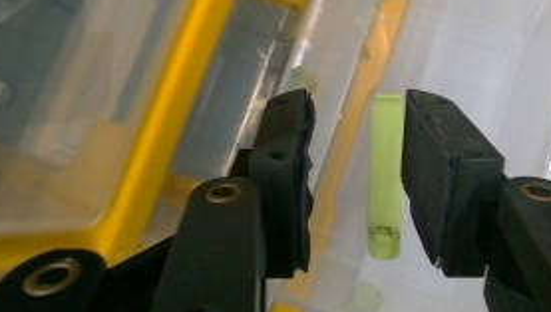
Operator: Say whether the point at (492, 110) sits closer to the lens than the point at (263, 60) does.
Robot: yes
Operator: Say whether the point at (468, 187) sits closer to the lens than the point at (347, 134) does.
Robot: yes
Operator: Say whether the point at (247, 100) sits closer to the lens than the point at (478, 98) does.
Robot: no
